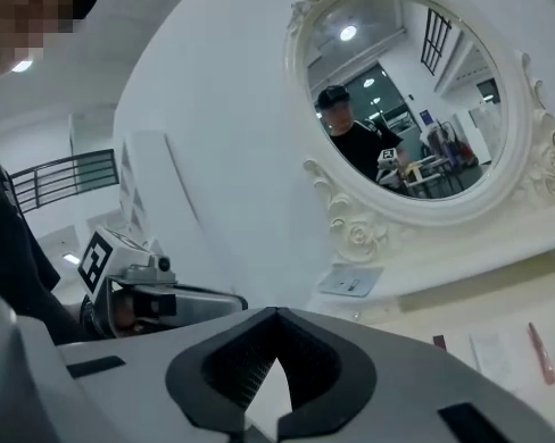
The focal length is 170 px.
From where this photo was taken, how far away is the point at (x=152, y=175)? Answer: 81 centimeters
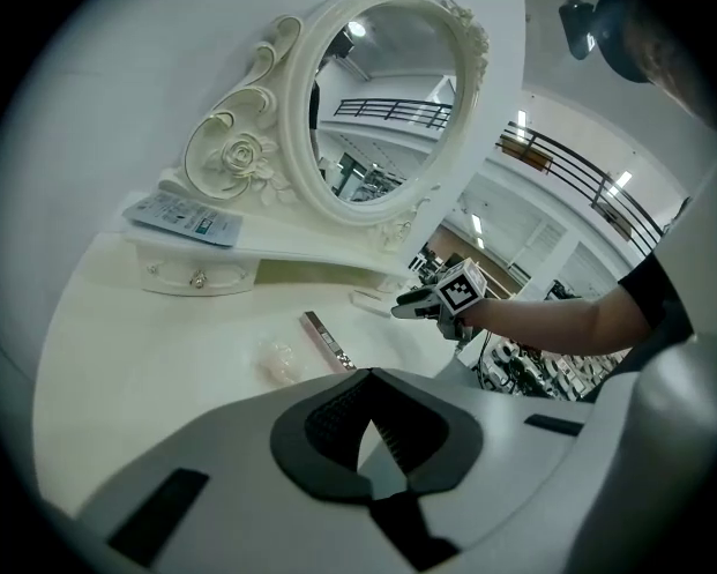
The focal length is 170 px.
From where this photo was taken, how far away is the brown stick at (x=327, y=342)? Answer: 26 centimeters
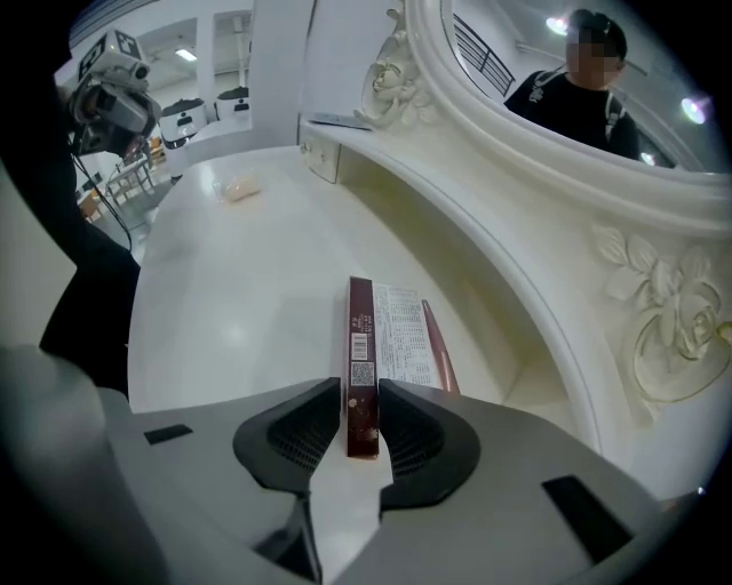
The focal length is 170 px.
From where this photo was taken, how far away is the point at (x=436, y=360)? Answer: 13 centimeters
